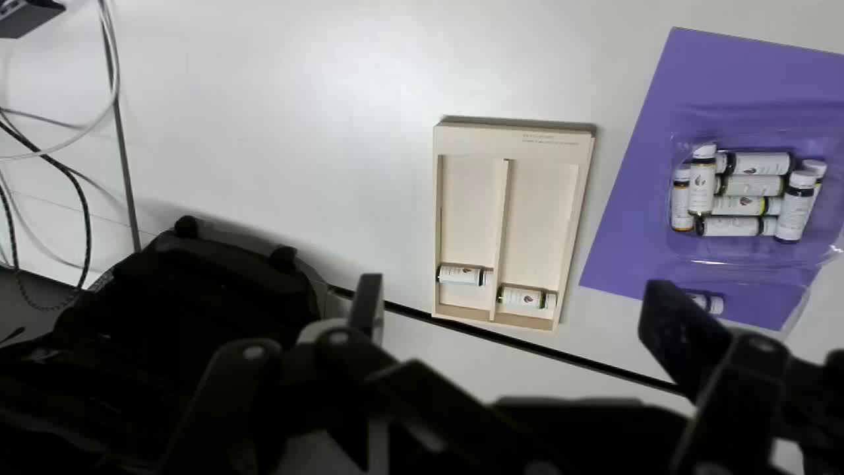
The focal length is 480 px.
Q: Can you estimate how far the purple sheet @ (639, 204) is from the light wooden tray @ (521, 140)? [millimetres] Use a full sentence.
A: Between the light wooden tray @ (521, 140) and the purple sheet @ (639, 204), the distance is 171 mm.
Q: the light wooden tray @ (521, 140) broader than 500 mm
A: no
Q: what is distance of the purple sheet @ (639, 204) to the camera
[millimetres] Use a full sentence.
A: The purple sheet @ (639, 204) sits 594 mm from the camera.
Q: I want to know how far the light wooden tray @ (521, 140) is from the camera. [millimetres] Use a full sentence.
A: From the lens, the light wooden tray @ (521, 140) is about 565 mm away.
